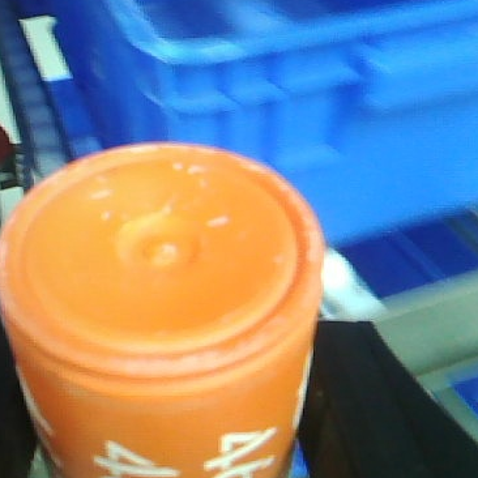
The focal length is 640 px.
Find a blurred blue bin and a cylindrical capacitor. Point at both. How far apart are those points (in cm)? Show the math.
Blurred blue bin: at (342, 42), depth ≈ 32.7 cm
Cylindrical capacitor: at (161, 276), depth ≈ 8.6 cm
Offset in the image plane ≈ 12.5 cm
Depth offset = 32.7 - 8.6 = 24.1 cm
Distance = √(offset in the image plane² + depth offset²) = √(12.5² + 24.1²) = 27.1 cm
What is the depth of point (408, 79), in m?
0.345
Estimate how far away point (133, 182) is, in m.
0.099
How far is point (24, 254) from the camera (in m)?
0.090
